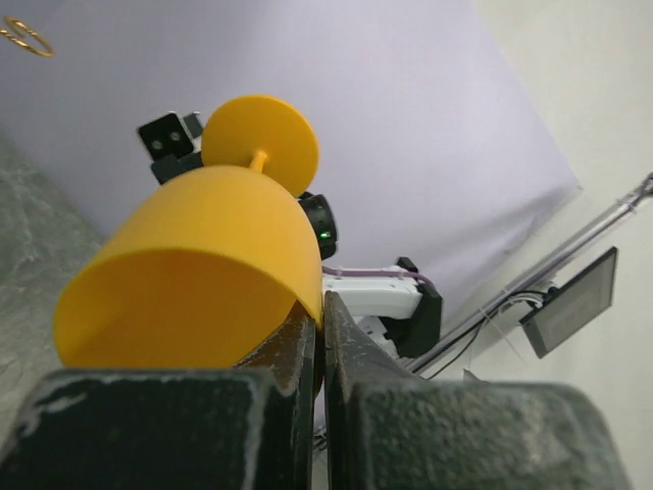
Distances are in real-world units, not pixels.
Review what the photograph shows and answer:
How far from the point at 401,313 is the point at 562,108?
662mm

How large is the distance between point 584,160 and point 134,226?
1037 mm

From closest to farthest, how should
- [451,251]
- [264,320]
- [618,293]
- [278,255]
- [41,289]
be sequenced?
1. [278,255]
2. [264,320]
3. [41,289]
4. [451,251]
5. [618,293]

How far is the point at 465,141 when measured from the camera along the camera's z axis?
816 mm

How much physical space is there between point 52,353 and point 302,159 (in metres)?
0.474

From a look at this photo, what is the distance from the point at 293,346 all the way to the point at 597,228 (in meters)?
0.931

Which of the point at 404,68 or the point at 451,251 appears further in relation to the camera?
the point at 451,251

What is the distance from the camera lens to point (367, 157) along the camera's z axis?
82.2 centimetres

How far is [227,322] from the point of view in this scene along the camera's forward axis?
165mm

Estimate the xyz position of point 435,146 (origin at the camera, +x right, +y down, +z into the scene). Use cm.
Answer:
(22.5, -20.7, 81.8)

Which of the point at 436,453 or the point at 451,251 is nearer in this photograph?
the point at 436,453

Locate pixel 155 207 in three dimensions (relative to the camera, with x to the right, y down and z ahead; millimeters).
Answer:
(-51, -12, 120)

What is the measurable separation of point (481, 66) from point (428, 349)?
566 millimetres

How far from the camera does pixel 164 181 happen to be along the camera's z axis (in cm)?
32.1

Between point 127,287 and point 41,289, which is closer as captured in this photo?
point 127,287

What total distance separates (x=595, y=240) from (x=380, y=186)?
457 millimetres

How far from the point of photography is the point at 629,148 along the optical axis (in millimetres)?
901

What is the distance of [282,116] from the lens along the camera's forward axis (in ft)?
0.787

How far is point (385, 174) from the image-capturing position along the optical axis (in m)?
0.830

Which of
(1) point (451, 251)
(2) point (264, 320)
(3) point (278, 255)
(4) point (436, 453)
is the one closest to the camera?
(4) point (436, 453)

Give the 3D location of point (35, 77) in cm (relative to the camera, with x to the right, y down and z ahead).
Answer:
(-56.8, -33.4, 77.3)

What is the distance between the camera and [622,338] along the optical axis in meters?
0.981

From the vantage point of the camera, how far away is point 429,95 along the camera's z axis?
0.794 metres
